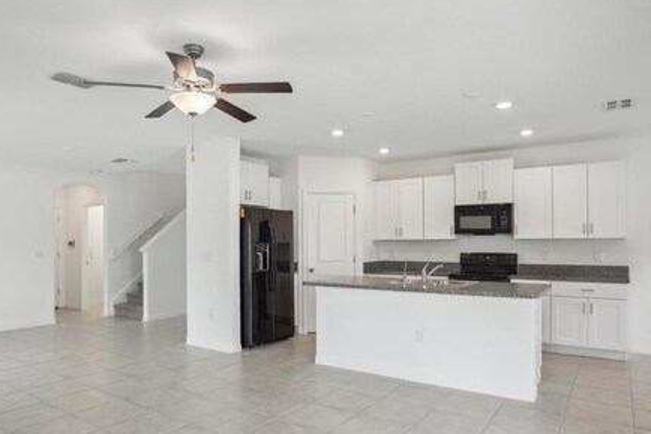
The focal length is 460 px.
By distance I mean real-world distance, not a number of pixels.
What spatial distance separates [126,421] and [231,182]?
2945 millimetres

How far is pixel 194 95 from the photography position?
2839 millimetres

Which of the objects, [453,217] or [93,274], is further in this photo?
[93,274]

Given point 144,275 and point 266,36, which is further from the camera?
point 144,275

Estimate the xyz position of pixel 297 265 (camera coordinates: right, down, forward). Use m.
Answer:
(-0.41, 0.70, 6.45)

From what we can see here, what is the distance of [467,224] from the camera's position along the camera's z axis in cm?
611

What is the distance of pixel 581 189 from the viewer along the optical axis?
5.61m

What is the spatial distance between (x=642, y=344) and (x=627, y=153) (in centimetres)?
226

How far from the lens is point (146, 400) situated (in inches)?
143

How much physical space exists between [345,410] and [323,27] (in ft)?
8.87

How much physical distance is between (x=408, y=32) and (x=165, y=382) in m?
3.57

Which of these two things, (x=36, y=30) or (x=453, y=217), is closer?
(x=36, y=30)

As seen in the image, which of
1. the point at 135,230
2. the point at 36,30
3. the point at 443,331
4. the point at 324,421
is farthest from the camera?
the point at 135,230

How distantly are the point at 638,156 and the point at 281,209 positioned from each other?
14.5 feet

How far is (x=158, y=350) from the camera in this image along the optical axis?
212 inches

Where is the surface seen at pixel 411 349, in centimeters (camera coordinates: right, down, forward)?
(81, 126, 429)

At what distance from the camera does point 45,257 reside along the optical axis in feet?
23.4

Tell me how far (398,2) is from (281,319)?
4348mm

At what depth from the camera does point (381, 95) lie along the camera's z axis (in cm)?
397

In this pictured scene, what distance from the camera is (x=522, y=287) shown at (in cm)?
427

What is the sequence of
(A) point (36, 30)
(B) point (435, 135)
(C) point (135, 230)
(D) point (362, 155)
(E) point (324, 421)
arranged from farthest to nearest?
1. (C) point (135, 230)
2. (D) point (362, 155)
3. (B) point (435, 135)
4. (E) point (324, 421)
5. (A) point (36, 30)

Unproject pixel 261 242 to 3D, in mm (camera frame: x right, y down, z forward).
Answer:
(-806, 329, 5641)

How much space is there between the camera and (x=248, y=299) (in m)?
5.48
